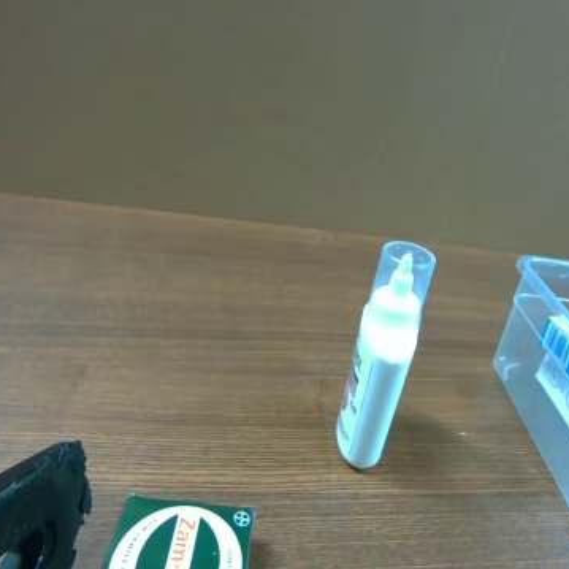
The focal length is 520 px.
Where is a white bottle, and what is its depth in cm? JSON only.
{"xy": [392, 314], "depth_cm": 27.5}
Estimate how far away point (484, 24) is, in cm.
52.2
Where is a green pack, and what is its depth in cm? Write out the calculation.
Location: (176, 536)
Opposite edges: (116, 531), (249, 546)
Size in the image = √((249 - 116)² + (546 - 531)²) = 134 px
Physical size ≈ 5.8 cm
Distance = focal length · physical size / size in the image = 520 · 5.8 / 134 = 22.5 cm
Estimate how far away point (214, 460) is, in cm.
30.1
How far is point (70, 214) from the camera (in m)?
0.527
